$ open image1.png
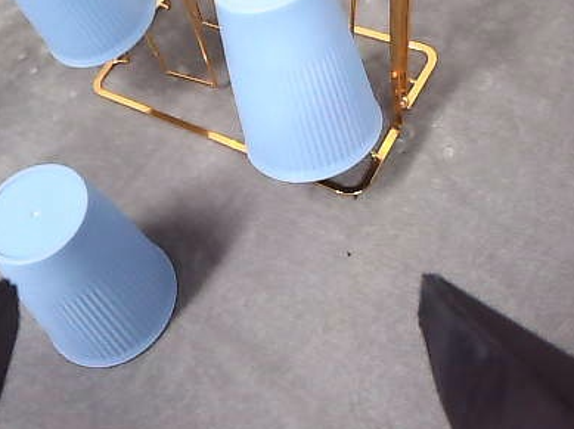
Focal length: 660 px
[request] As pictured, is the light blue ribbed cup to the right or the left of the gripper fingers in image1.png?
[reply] left
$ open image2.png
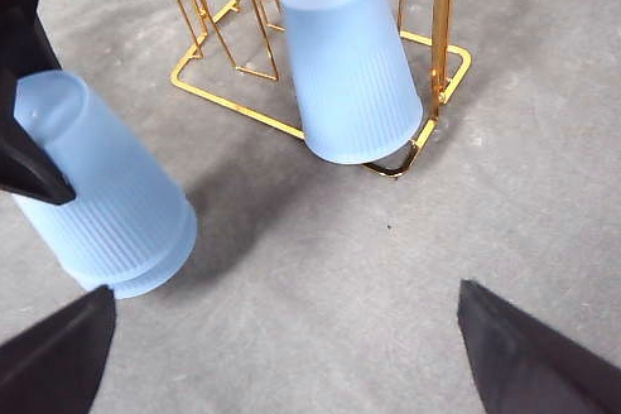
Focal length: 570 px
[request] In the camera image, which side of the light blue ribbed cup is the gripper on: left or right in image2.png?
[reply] right
